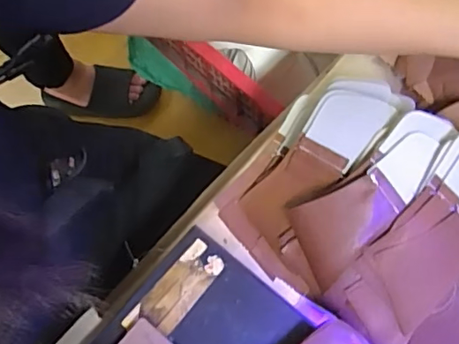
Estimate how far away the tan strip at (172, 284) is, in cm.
39.2
